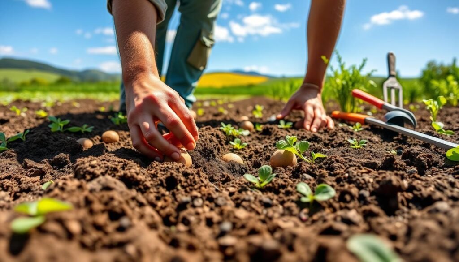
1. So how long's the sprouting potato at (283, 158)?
around 0.2 ft
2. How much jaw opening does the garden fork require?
around 0.2 ft
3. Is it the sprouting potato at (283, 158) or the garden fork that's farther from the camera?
the garden fork
